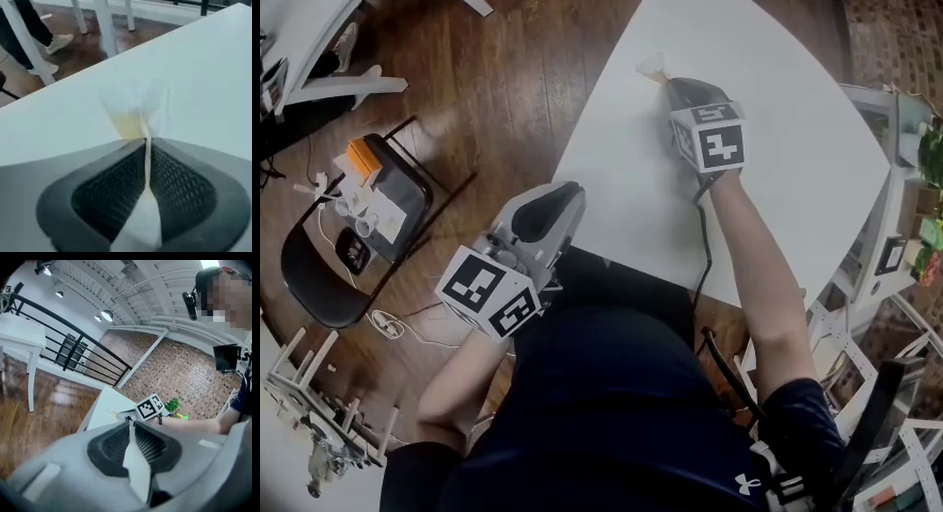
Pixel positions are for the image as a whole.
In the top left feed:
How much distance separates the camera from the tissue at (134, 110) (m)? I'd say 0.141 meters.
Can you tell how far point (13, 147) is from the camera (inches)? Close to 5.6 inches.
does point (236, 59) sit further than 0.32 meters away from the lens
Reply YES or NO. NO
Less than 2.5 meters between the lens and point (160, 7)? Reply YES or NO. YES
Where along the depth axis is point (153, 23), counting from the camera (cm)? Close to 147.2 centimeters.
